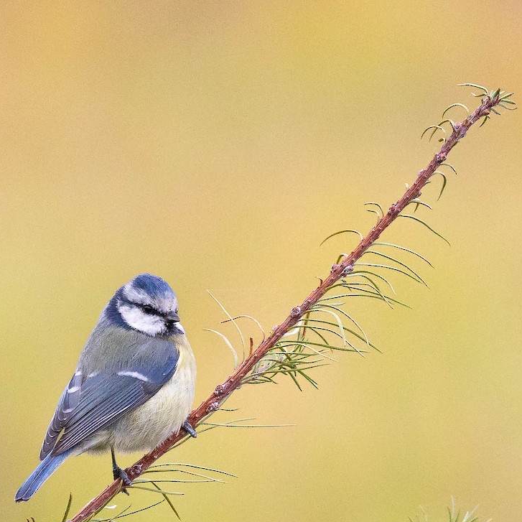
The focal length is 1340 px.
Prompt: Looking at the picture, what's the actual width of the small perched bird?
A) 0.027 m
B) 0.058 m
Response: B) 0.058 m

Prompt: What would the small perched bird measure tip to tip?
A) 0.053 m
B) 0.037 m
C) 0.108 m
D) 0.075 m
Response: C) 0.108 m

